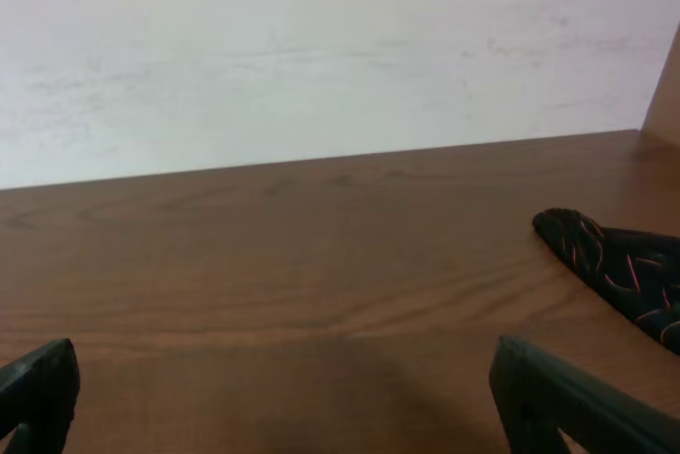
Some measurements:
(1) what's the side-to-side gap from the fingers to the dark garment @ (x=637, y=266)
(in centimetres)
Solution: Right: 29.2 cm
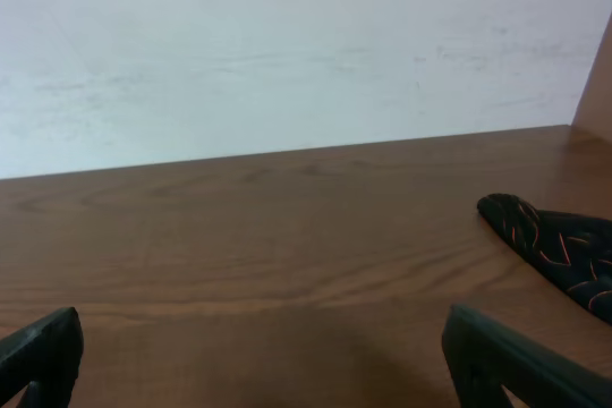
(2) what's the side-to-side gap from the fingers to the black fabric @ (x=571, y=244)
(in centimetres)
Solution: Right: 29.3 cm
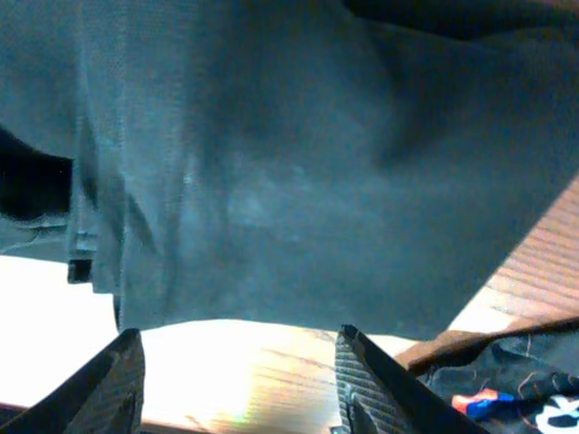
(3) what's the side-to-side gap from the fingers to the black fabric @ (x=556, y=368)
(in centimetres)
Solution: Right: 19.2 cm
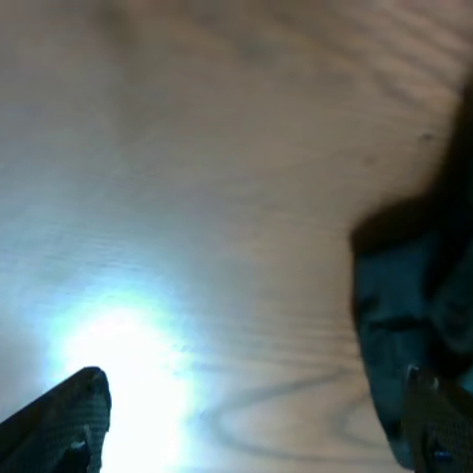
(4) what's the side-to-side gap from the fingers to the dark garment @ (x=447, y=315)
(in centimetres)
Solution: Right: 11.4 cm
